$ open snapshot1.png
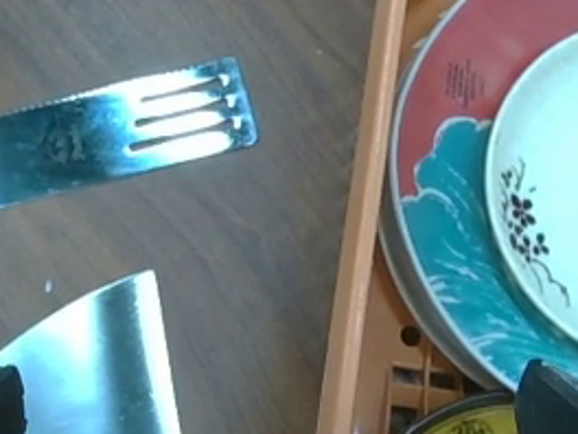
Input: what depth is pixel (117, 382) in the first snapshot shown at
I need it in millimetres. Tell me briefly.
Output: About 386 mm from the camera.
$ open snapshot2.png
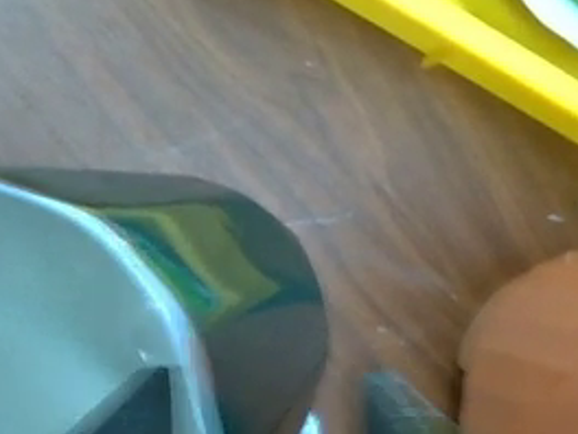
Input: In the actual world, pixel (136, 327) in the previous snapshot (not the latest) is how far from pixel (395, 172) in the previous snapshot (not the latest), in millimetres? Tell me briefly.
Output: Approximately 139 mm.
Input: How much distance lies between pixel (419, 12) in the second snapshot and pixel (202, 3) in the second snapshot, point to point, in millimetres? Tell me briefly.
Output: Just about 93 mm.
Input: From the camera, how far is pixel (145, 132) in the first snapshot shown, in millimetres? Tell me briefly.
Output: 420 mm.
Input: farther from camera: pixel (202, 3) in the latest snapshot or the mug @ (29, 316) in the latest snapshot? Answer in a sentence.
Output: Pixel (202, 3) in the latest snapshot is the more distant one.
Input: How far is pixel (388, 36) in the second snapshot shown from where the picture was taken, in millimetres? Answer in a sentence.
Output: I'd say 378 mm.
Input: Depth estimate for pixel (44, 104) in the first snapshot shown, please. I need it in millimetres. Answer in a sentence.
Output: It's 422 mm away.
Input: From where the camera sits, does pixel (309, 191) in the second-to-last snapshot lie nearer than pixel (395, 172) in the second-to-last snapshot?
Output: no
